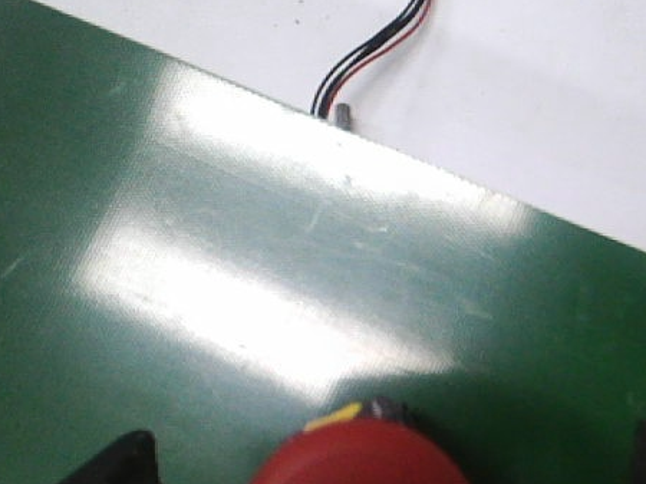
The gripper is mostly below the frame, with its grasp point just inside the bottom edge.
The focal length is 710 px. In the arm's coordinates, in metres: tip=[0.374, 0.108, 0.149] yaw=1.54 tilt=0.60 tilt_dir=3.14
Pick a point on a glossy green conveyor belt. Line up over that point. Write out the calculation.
Glossy green conveyor belt: at (177, 257)
Spot straight below the gripper: (409, 482)
Gap right in the picture ≈ -0.060 m
Gap up in the picture ≈ 0.056 m
Picture right, in the arm's axes = (cos(yaw), sin(yaw)) = (cos(1.54), sin(1.54)) = (0.031, 1.000)
Picture up, in the arm's axes = (-sin(yaw), cos(yaw)) = (-1.000, 0.031)
Move = gap right × picture right + gap up × picture up = -0.060 × (0.031, 1.000) + 0.056 × (-1.000, 0.031) = (-0.058, -0.058) m
Goal = tip + move = (0.374, 0.108) + (-0.058, -0.058) = (0.316, 0.050) m
Distance to move = √((-0.058)² + (-0.058)²) = 0.082 m
Lined up already (within 0.02 m)? 0.082 ≥ 0.02, so no
